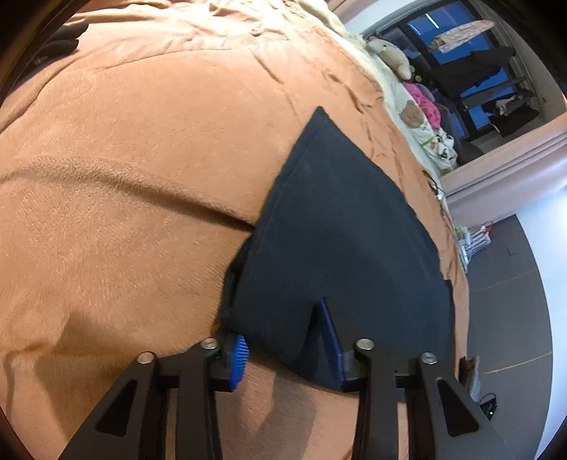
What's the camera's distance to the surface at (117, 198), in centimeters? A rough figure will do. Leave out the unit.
8

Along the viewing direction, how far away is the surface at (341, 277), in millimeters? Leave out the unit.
160

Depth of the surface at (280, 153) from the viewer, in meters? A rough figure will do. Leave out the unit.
0.18

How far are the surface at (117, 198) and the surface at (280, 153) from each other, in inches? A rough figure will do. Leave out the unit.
5

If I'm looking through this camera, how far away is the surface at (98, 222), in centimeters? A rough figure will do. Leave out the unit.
7

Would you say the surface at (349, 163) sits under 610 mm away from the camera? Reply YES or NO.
YES

